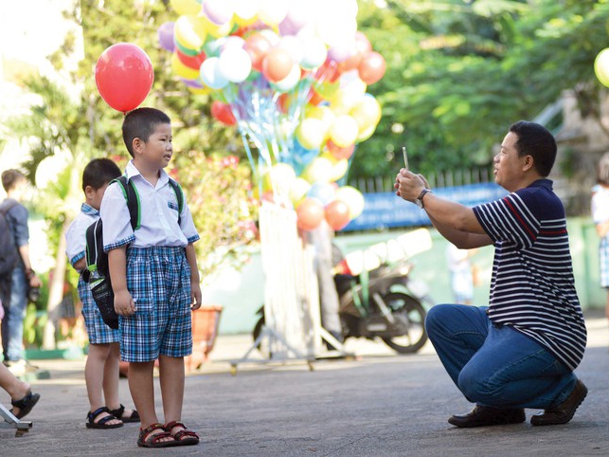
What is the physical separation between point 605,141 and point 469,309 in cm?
2077

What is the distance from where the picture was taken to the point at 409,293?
39.9ft

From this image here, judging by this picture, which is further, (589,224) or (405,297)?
(589,224)

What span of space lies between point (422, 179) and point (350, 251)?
1586cm

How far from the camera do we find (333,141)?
1062cm

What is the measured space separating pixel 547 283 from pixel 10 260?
7.26m

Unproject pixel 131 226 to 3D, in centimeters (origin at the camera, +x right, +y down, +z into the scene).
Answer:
(-81, -1, 516)

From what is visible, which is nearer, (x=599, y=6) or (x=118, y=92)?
(x=118, y=92)

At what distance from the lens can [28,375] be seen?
10.8 m

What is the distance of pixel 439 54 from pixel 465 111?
9449 mm

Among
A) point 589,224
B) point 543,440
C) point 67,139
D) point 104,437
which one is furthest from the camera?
point 589,224

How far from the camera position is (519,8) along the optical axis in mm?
24243

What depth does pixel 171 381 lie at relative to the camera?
17.2ft

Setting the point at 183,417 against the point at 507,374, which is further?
the point at 183,417

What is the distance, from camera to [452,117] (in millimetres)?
21040

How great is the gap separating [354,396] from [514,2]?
2335 centimetres

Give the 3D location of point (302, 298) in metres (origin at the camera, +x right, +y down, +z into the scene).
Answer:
(-0.02, 0.68, 10.68)

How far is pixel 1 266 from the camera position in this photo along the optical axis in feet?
36.2

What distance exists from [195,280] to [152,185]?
0.51 meters

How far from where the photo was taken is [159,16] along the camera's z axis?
1352 centimetres

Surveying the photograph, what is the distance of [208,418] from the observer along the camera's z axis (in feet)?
21.3

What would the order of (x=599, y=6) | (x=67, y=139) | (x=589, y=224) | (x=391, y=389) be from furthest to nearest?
(x=589, y=224) > (x=599, y=6) > (x=67, y=139) > (x=391, y=389)

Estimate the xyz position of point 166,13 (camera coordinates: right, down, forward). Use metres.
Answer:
(-1.70, -2.65, 13.55)
